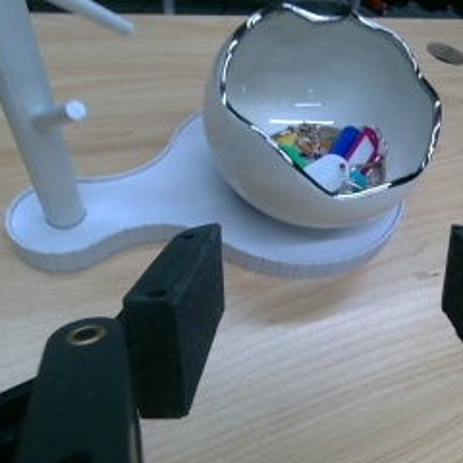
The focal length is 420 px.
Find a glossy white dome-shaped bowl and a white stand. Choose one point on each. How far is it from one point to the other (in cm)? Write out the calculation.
Glossy white dome-shaped bowl: pixel (307, 68), depth ≈ 27.4 cm
White stand: pixel (74, 220), depth ≈ 23.0 cm
Difference across the image ≈ 16.5 cm
Depth difference = 27.4 − 23.0 = 4.4 cm
Straight-line distance = √(difference across the image² + depth difference²) = √(16.5² + 4.4²) = 17.1 cm
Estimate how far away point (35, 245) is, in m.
0.218
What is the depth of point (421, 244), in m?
0.294
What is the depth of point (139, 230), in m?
0.240
